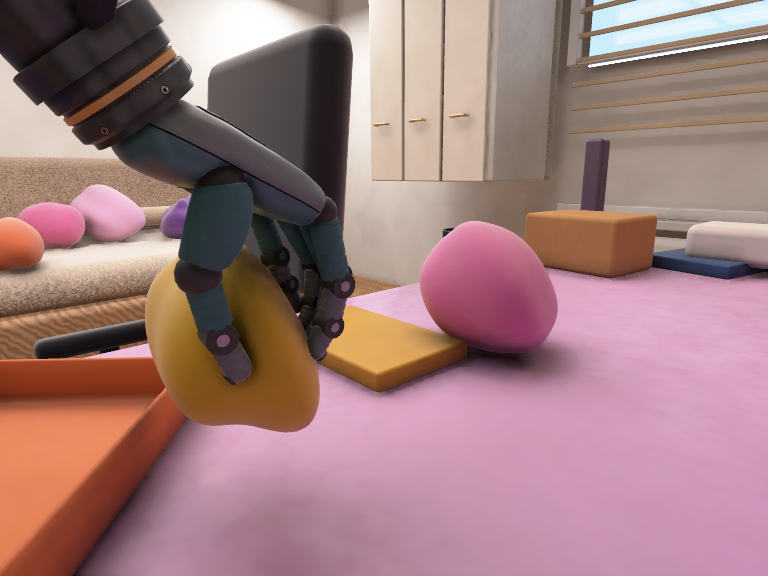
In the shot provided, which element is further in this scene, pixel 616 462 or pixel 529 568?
pixel 616 462

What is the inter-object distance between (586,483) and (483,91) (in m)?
2.517

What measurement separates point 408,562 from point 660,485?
0.625 feet

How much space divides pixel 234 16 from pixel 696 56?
129.85 inches

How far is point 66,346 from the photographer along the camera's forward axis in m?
1.041

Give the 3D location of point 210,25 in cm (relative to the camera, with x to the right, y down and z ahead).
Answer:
(-135.6, -205.1, 380.3)

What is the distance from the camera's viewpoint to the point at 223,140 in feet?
0.735

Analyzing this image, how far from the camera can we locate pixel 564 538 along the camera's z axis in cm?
29.0

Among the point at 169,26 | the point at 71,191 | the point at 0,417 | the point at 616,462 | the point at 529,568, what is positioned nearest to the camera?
the point at 529,568

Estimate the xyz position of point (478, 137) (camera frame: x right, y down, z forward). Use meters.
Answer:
(0.507, -0.807, 2.610)

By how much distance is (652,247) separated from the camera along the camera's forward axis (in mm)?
1048

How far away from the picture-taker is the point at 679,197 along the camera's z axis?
8.729ft

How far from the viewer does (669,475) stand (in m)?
0.349

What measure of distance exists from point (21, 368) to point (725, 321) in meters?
0.867

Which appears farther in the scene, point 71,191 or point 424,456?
point 71,191

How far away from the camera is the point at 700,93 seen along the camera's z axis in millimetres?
2397

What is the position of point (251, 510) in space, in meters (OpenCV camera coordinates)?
(-0.086, 0.145, 0.317)

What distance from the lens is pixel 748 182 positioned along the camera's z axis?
242.6 centimetres

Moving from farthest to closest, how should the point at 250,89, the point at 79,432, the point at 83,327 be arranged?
the point at 83,327 > the point at 250,89 > the point at 79,432

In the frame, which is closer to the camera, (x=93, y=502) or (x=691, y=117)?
(x=93, y=502)

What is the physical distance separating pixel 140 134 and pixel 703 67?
290.6cm

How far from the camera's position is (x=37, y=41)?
18.1 centimetres

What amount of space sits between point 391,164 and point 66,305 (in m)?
1.957
